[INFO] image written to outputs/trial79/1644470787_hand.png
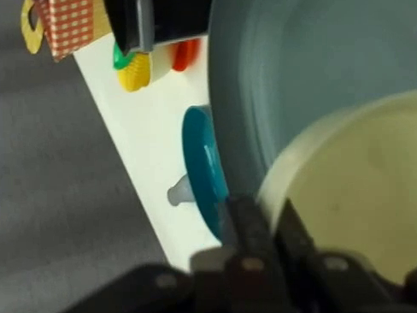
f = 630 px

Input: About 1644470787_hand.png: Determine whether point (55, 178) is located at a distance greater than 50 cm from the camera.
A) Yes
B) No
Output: A)
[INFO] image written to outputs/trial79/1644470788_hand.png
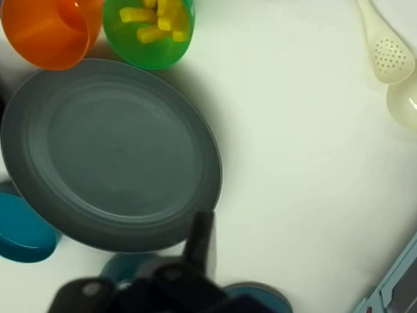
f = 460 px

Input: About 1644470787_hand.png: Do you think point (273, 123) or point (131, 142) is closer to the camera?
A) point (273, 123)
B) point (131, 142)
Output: A)
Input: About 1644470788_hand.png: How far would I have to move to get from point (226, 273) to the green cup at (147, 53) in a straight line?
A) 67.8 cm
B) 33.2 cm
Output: B)
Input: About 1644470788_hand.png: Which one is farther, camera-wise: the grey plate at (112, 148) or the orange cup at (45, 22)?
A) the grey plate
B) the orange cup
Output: A)
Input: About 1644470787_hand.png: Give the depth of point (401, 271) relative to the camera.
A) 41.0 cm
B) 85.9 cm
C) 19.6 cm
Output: C)
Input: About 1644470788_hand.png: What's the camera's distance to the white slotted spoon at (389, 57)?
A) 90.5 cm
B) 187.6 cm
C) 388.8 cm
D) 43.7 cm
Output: D)
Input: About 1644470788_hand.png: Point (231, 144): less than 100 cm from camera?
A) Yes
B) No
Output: A)
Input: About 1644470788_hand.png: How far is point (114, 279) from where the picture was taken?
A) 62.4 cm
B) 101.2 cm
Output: A)
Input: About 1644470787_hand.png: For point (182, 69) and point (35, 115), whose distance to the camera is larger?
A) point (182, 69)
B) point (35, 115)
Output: B)
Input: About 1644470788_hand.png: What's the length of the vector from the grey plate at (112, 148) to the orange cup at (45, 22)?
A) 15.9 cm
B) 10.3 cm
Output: A)
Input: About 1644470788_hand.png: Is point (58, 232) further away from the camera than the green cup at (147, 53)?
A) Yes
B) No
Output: A)
